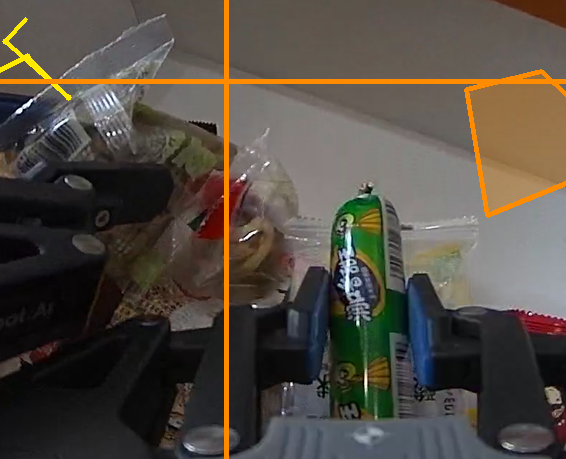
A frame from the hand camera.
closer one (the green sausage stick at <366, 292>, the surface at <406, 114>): The green sausage stick at <366, 292>
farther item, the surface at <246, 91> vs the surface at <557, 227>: The surface at <246, 91>
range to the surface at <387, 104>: 24.6 cm
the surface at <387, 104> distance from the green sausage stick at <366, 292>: 13.9 cm
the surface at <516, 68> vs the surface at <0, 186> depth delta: 9.2 cm
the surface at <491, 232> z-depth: 23.6 cm
